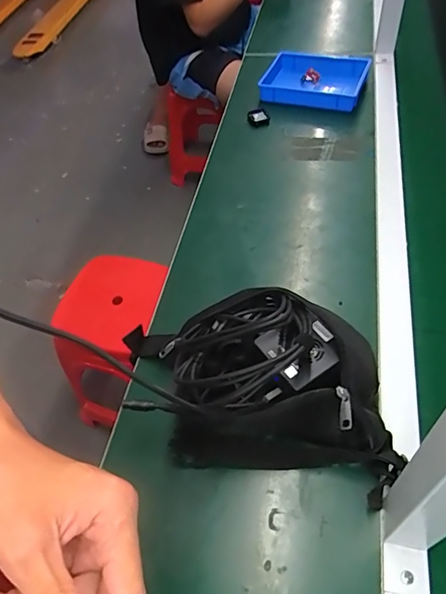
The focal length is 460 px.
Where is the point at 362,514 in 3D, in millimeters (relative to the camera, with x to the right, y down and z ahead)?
(136, 212, 445)

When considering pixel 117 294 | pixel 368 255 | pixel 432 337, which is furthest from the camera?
pixel 117 294

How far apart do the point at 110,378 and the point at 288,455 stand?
2.012ft

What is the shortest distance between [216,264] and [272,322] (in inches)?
9.47

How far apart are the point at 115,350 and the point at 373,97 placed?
2.407 ft

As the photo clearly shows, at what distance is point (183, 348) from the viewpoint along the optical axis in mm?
490

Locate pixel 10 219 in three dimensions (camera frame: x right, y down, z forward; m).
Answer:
(-0.833, -0.306, 1.791)

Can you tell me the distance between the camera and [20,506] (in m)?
0.22

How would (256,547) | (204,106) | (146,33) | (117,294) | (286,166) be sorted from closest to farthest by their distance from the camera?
(256,547), (286,166), (117,294), (146,33), (204,106)

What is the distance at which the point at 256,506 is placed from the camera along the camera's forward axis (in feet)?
1.53

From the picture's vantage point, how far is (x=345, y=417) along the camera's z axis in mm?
442

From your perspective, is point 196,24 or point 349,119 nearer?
point 349,119

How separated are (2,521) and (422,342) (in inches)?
20.43

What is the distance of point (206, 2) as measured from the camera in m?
1.26

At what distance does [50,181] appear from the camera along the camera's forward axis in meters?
1.92

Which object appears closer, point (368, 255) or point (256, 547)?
point (256, 547)

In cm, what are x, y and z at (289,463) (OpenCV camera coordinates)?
(7.1, 17.6, 48.2)

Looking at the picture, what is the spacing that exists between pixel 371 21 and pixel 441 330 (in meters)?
0.90

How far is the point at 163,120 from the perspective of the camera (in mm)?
1993

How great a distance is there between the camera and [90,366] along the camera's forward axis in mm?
1009

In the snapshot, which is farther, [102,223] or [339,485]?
[102,223]

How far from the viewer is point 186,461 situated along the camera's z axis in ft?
1.61

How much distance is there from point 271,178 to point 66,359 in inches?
23.32
